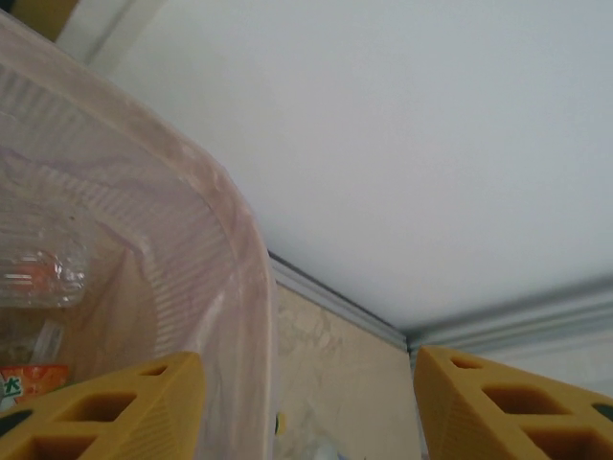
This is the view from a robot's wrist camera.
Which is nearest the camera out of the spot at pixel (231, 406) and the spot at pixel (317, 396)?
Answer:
The spot at pixel (231, 406)
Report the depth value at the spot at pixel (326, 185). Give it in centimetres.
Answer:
~61.0 centimetres
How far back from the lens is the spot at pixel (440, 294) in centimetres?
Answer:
~88.5 centimetres
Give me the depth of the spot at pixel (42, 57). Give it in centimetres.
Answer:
~16.3 centimetres
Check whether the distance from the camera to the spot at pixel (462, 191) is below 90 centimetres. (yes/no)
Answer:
Yes
